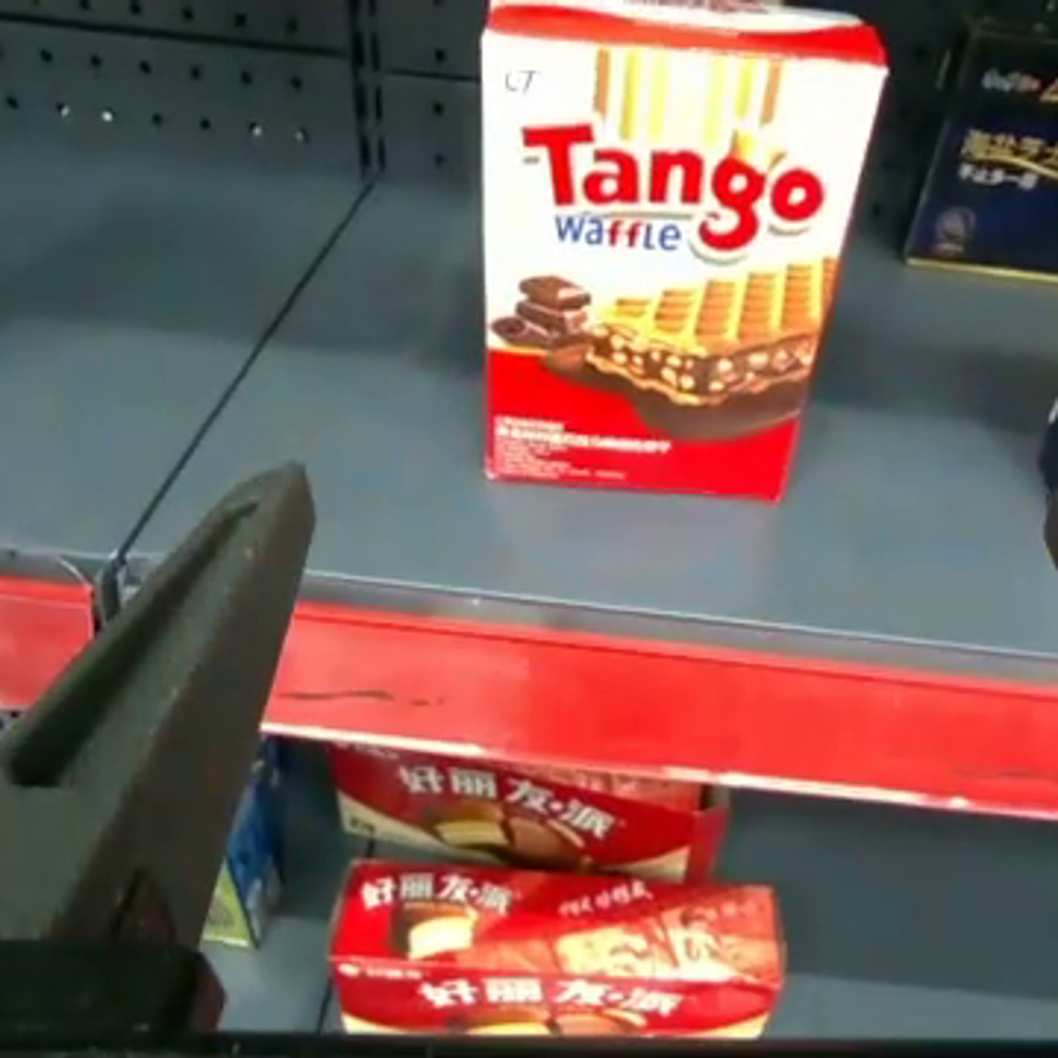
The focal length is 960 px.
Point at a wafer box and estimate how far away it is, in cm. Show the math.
Pixel: (683, 239)
Edges: (483, 249), (841, 249)
Apparent size = 841 - 483 = 358 px
Physical size: about 9.5 cm
Distance from the camera = focal length * physical size / apparent size = 960 * 9.5 / 358 = 25.5 cm
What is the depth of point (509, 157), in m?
0.241
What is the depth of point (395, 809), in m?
0.610
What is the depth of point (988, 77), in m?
0.404
